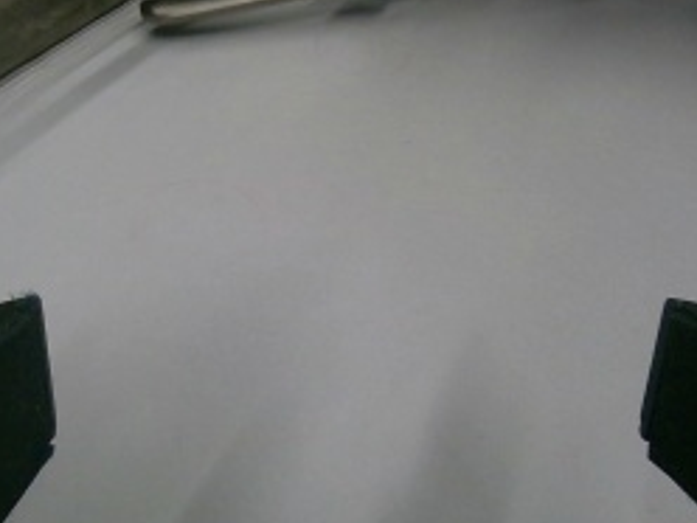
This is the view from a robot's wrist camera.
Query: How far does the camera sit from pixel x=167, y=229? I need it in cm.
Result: Approximately 17.7 cm.
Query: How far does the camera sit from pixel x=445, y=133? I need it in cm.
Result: Approximately 23.0 cm.
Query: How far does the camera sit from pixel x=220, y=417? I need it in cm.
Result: Approximately 14.1 cm.
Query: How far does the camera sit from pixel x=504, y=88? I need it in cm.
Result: Approximately 25.6 cm.
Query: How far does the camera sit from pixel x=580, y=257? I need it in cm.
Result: Approximately 19.7 cm.
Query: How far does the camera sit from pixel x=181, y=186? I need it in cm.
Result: Approximately 19.0 cm.
